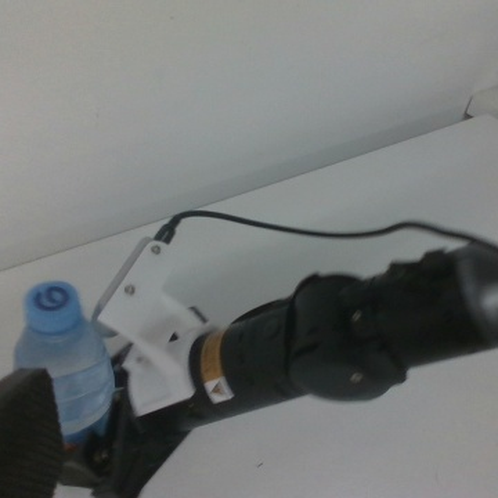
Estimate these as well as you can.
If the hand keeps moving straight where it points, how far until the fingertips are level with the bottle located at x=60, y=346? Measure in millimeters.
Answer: Roughly 255 millimeters ahead of the tips.
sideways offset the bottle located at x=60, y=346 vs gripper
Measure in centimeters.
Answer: Looks like 14.3 centimeters to the left.
